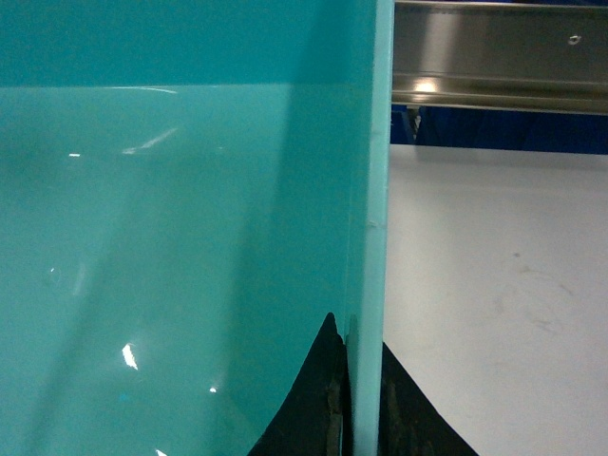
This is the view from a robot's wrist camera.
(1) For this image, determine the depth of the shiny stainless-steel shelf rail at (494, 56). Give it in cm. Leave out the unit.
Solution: 36.0
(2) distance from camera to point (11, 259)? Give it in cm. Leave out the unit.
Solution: 18.6
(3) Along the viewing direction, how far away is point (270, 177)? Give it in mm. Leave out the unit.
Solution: 186
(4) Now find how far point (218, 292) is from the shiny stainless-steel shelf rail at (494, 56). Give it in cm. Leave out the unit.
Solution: 34.5
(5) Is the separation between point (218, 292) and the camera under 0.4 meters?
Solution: Yes.
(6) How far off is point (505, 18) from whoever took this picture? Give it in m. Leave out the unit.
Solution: 0.317
